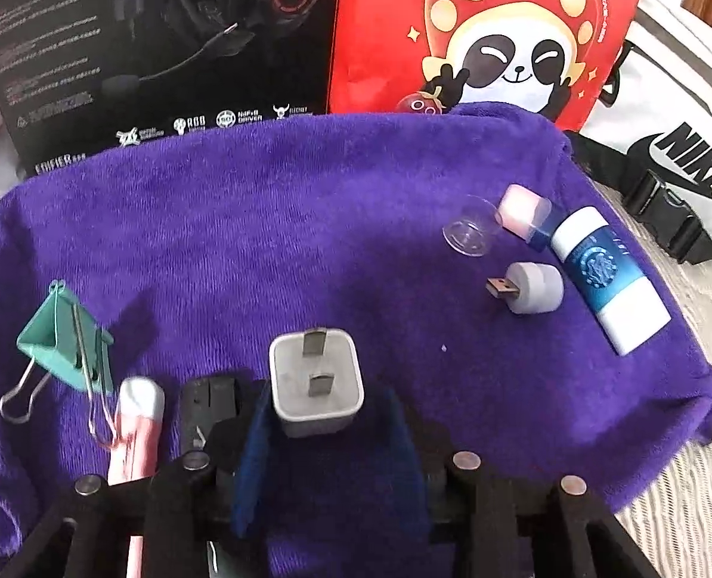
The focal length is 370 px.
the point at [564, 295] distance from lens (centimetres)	17.3
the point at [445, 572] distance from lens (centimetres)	9.6
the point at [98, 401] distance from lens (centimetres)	11.1
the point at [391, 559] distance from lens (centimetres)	9.8
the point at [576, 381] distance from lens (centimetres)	14.6
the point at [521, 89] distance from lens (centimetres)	21.0
